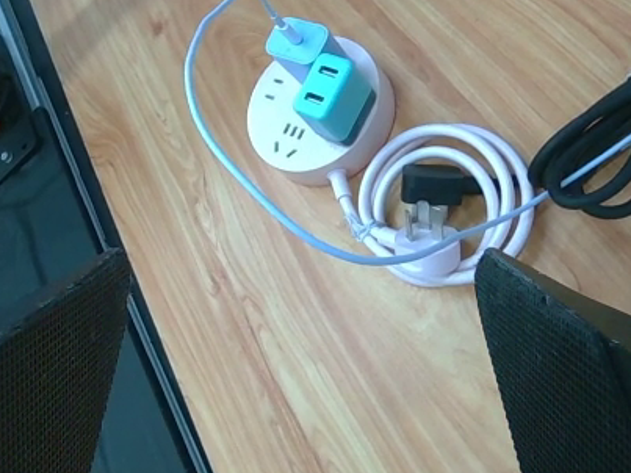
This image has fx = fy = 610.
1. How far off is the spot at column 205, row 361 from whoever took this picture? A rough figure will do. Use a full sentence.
In this image, the depth of the spot at column 205, row 361 is roughly 42 cm.
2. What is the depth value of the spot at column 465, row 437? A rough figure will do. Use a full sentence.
The distance between the camera and the spot at column 465, row 437 comes out to 33 cm.
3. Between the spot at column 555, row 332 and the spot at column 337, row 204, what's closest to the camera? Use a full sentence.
Of the two, the spot at column 555, row 332 and the spot at column 337, row 204, the one nearest the camera is the spot at column 555, row 332.
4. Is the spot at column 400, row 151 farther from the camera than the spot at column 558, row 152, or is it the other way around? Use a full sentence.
Ranking the spot at column 400, row 151 and the spot at column 558, row 152 by depth, the farther comes out as the spot at column 400, row 151.
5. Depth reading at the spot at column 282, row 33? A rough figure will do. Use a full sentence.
Along the camera's viewing axis, the spot at column 282, row 33 is 36 cm out.
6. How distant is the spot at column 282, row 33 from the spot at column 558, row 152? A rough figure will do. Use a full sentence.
The spot at column 282, row 33 lies at a distance from the spot at column 558, row 152 of about 17 cm.
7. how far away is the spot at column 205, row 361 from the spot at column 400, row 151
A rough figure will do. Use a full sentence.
In the real scene, the spot at column 400, row 151 and the spot at column 205, row 361 are separated by 19 cm, point to point.
